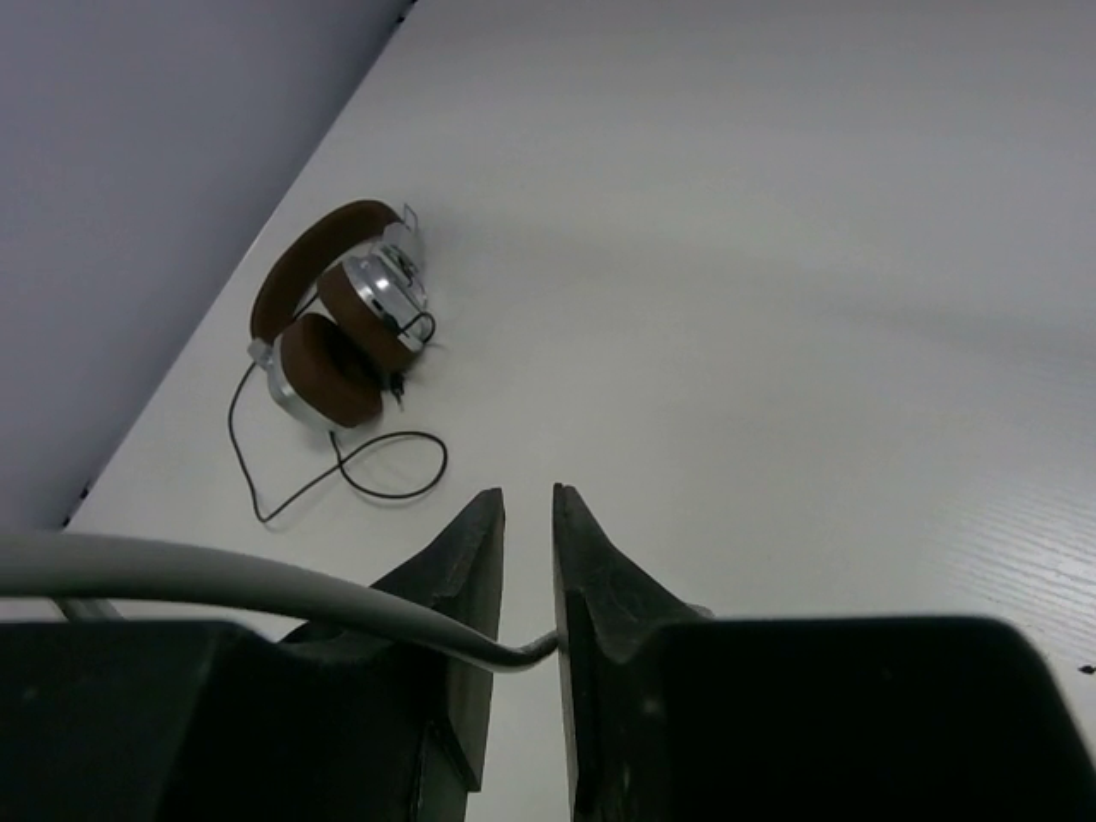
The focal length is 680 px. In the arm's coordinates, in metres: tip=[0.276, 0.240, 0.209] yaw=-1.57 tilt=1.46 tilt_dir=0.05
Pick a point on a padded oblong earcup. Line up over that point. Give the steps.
Padded oblong earcup: pixel (329, 375)
Where the gripper would land: (745, 668)
Offset right in the picture ≈ -0.211 m
Offset up in the picture ≈ 0.186 m
Picture right, in the arm's axes = (cos(yaw), sin(yaw)) = (cos(-1.57), sin(-1.57)) = (0.001, -1.000)
Picture up, in the arm's axes = (-sin(yaw), cos(yaw)) = (1.000, 0.001)
Move = offset right · picture right + offset up · picture up = -0.211 · (0.001, -1.000) + 0.186 · (1.000, 0.001) = (0.186, 0.211) m
New position = tip + move = (0.276, 0.240) + (0.186, 0.211) = (0.462, 0.451) m
Distance to move = √(0.186² + 0.211²) = 0.281 m
Lined up to begin with (within 0.02 m)? 0.281 ≥ 0.02, so no
